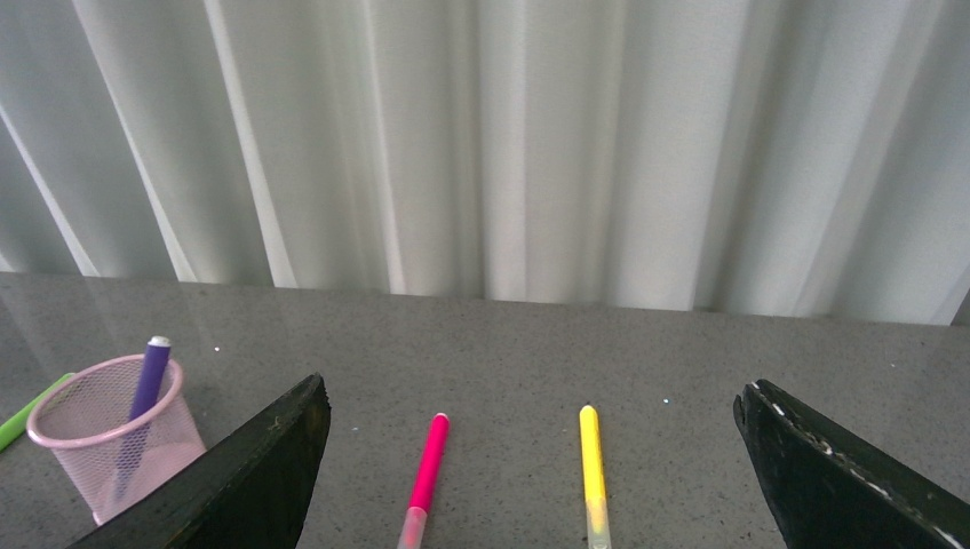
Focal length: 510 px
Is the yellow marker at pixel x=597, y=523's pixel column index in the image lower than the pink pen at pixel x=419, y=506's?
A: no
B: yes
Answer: A
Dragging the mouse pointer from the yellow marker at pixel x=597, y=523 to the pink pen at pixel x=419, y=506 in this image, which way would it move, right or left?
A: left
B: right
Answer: A
